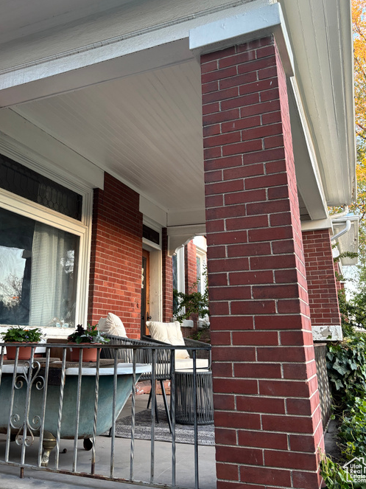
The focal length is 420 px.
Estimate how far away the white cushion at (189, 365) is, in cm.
462.9
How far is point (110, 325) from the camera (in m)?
4.43
